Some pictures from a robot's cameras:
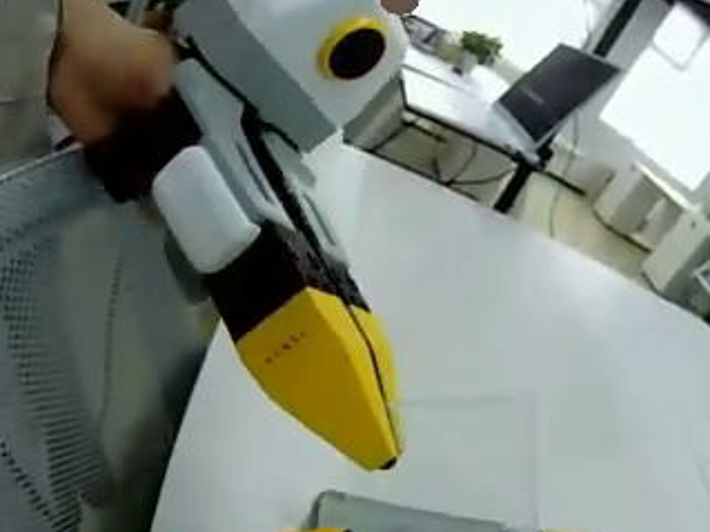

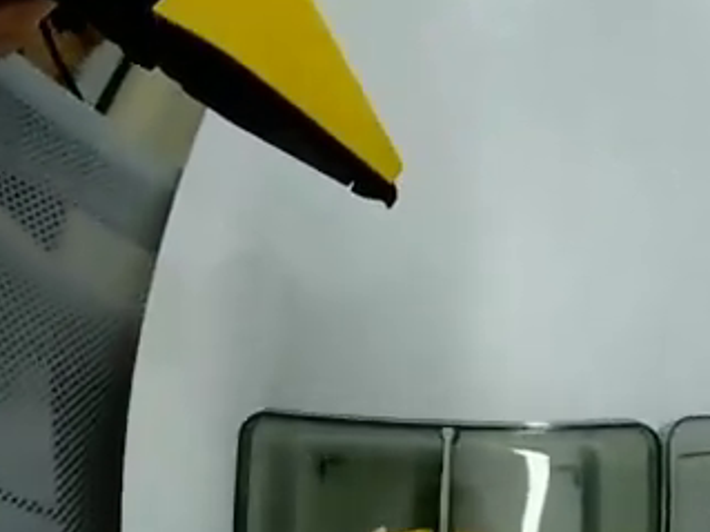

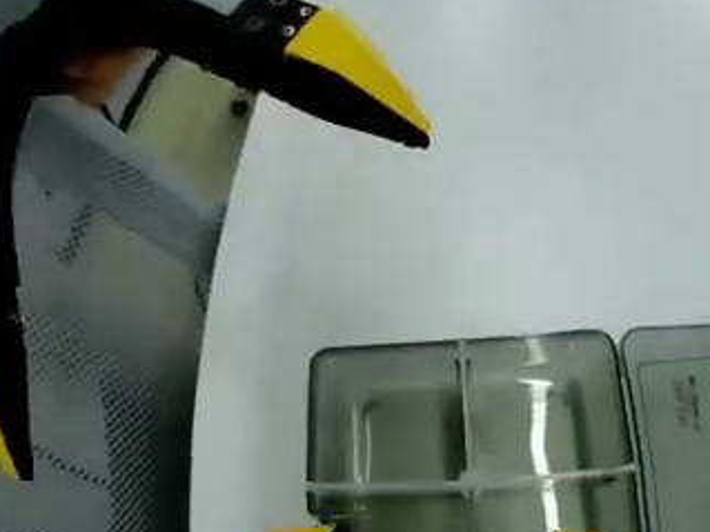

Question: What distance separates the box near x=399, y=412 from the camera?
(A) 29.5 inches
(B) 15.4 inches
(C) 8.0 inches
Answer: C

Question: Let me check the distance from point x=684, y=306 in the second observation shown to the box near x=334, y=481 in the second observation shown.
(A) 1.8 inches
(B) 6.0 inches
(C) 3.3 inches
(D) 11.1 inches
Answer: B

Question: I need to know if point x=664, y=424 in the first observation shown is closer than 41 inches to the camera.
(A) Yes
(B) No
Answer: A

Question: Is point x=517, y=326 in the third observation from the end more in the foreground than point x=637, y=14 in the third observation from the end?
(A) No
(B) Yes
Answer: B

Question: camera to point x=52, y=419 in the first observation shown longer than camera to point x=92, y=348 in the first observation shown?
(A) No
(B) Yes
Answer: A

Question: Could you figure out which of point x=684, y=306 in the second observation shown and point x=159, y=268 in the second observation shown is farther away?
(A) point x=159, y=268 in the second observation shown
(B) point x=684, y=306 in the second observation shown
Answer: A

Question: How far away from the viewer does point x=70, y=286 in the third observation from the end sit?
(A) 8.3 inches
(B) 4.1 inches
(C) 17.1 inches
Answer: A

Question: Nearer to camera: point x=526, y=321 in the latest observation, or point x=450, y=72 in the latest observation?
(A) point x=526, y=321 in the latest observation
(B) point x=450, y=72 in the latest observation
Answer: A

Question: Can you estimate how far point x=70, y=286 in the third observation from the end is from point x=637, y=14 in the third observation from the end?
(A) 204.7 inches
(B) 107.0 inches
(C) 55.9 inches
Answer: A

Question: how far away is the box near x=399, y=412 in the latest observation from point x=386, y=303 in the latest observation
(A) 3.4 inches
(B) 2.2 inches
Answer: B

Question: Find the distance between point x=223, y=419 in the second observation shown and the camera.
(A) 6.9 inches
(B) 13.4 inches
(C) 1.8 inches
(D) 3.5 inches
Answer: A

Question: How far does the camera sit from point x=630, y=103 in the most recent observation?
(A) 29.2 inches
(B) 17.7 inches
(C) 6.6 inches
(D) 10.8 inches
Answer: D

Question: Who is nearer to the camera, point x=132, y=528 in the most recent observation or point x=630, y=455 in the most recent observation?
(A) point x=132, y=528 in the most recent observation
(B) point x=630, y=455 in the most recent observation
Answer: B

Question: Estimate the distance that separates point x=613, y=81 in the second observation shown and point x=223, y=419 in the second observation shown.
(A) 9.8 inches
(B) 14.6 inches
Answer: A

